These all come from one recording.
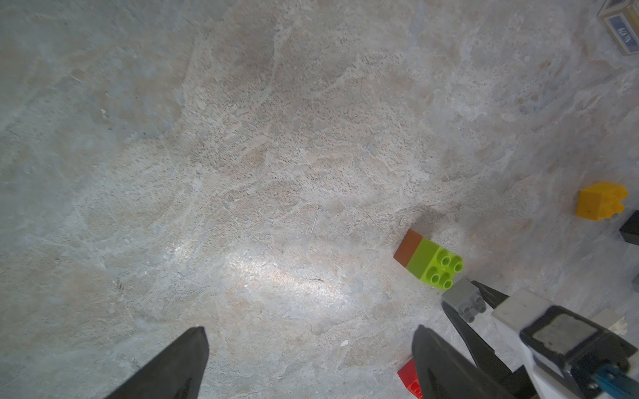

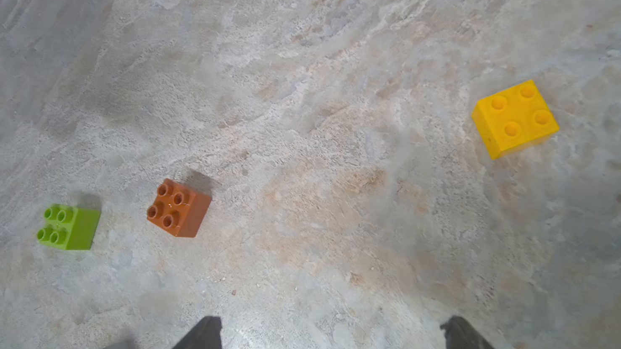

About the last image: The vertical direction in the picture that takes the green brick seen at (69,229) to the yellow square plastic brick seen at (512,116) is up.
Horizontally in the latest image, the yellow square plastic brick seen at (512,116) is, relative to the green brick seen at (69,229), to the right.
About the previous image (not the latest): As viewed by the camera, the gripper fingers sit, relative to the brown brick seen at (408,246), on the left.
